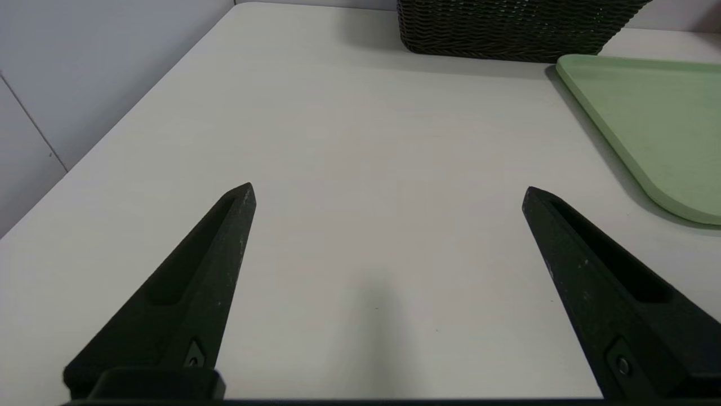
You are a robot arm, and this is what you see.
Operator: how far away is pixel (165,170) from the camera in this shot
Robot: ~266mm
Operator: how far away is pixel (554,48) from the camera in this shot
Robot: ~421mm
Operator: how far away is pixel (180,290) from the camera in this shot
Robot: ~78mm
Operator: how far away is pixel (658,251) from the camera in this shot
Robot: ~231mm
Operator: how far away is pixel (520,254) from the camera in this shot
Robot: ~224mm
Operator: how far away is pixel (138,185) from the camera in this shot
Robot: ~253mm
